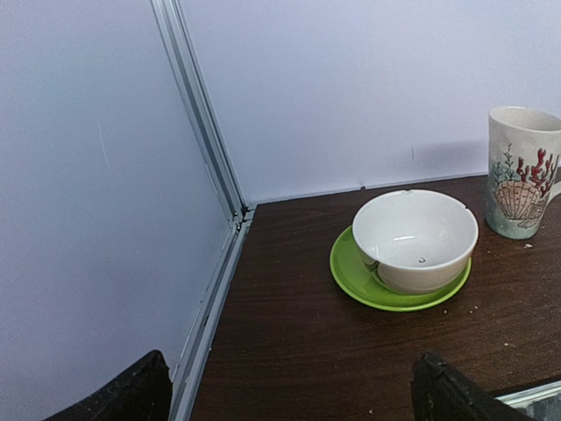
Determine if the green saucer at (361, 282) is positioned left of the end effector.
nope
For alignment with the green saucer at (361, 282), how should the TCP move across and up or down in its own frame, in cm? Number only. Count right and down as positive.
7.1, 8.8
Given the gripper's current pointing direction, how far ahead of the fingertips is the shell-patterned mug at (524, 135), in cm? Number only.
16.5
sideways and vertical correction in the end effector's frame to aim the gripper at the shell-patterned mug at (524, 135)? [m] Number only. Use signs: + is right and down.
0.224, -0.072
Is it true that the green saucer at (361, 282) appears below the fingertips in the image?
nope
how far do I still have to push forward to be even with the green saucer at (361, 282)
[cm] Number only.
17.0
